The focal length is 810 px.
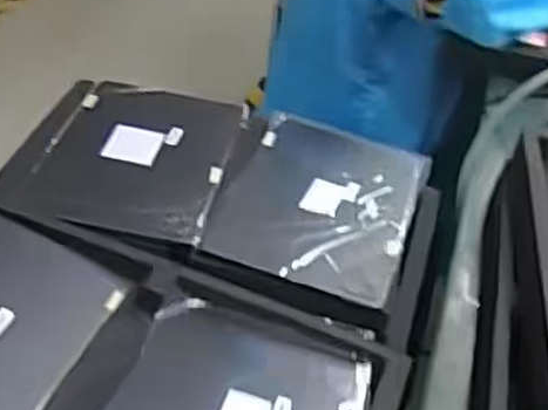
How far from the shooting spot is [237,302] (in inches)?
26.09

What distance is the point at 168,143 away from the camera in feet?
2.648

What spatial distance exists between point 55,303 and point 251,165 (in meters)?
0.271

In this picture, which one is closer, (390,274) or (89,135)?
(390,274)

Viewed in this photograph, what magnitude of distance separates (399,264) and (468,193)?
11.1 centimetres

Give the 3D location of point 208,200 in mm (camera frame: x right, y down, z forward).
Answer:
(-62, -2, 748)

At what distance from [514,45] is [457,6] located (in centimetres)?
8.5

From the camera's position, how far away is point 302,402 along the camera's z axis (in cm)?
56.9

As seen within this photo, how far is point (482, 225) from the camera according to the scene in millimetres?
744

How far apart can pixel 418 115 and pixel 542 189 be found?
46.2cm

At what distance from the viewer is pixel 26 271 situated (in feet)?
2.043

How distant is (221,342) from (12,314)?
6.24 inches

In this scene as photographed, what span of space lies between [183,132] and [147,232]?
155 millimetres

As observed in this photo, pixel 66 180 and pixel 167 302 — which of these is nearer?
pixel 167 302

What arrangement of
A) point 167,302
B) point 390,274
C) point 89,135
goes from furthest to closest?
point 89,135, point 390,274, point 167,302

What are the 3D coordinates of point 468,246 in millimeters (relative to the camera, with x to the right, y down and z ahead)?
(173, 39, 732)

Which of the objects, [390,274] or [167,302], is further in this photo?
[390,274]

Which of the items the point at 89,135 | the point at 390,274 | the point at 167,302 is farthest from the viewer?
the point at 89,135

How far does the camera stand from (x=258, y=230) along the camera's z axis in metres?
0.723

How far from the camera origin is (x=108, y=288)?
0.638m

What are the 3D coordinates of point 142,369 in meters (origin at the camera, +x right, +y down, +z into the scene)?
(-0.093, 0.116, 0.554)

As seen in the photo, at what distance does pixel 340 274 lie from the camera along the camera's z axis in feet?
2.284

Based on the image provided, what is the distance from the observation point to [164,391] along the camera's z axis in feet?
1.772
